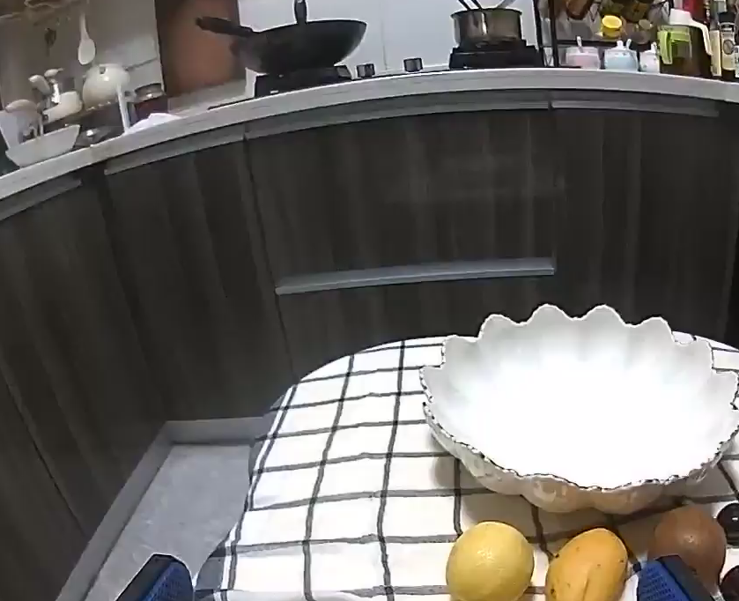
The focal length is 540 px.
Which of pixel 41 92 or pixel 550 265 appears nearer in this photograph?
pixel 550 265

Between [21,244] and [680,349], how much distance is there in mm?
1065

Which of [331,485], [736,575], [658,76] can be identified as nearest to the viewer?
[736,575]

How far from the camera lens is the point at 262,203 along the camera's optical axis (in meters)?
1.103

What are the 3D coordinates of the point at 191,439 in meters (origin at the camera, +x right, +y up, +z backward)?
(-0.482, -0.355, -1.364)

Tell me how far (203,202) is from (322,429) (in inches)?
29.04

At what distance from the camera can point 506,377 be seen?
0.537 meters

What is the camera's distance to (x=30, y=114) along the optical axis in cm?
138.2

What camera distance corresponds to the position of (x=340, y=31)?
1.148 meters

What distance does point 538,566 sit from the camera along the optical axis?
1.091 feet

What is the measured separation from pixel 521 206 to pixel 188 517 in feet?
3.233

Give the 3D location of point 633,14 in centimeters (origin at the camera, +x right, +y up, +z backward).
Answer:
(66.6, 80.4, -118.5)

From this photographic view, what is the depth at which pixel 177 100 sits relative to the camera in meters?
1.552

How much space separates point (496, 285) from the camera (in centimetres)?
110.4

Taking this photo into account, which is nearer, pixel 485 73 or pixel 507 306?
pixel 485 73

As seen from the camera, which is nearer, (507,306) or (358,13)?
(507,306)

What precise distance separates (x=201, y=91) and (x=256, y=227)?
0.715 m

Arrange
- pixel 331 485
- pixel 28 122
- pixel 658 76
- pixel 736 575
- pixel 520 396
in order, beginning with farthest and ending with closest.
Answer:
pixel 28 122 > pixel 658 76 > pixel 520 396 > pixel 331 485 > pixel 736 575

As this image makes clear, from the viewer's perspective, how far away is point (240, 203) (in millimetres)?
1106

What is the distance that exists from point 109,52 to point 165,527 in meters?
1.451

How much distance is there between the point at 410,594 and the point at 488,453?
16.1cm

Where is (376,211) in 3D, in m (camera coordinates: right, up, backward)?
(0.012, 0.179, -1.085)

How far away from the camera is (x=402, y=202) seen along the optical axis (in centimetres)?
107.0
